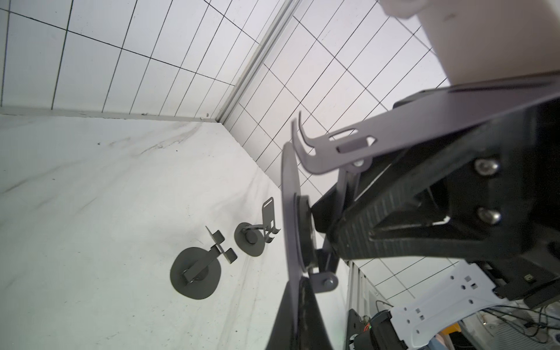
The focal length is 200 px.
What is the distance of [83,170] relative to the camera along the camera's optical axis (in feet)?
1.030

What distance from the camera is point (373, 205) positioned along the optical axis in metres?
0.079

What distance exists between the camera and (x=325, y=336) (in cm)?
6.0

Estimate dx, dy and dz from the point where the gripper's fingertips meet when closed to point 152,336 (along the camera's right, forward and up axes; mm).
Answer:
(-173, 150, -138)

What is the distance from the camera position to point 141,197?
349 mm

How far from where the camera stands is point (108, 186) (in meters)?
0.323

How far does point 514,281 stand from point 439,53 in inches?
13.51

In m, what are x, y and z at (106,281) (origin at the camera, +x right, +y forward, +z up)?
(-0.235, 0.250, -0.125)

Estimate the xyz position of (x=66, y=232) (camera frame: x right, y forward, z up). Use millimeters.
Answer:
(-290, 255, -68)

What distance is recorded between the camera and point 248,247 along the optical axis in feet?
1.438

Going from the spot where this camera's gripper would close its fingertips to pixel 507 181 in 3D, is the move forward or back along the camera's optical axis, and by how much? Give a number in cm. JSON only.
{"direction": "back", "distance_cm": 2.4}

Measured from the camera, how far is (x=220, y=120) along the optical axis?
781mm

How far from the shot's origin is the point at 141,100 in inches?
19.48

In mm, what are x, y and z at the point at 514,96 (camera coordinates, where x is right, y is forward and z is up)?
(76, 67, 25)

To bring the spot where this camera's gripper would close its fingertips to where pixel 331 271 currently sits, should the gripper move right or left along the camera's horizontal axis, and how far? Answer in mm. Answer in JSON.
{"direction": "right", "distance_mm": 20}

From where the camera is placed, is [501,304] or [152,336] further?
[501,304]

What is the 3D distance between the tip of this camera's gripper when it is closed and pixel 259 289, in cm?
34.1

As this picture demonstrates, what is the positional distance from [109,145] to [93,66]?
0.488 ft

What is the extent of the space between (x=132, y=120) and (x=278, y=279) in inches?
18.62

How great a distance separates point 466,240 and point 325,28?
0.696m

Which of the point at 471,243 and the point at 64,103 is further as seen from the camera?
the point at 64,103

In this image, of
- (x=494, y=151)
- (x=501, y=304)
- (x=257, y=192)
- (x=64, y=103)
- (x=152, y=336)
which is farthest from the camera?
(x=257, y=192)

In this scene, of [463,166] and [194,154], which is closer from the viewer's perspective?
[463,166]

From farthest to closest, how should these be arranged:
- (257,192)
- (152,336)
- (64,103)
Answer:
1. (257,192)
2. (64,103)
3. (152,336)

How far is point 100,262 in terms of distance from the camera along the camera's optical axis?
0.258 metres

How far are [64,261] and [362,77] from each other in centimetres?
72.1

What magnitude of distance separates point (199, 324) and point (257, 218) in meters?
0.259
